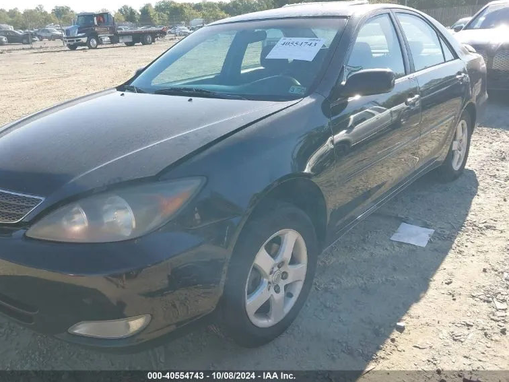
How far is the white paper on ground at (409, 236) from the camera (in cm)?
338.5
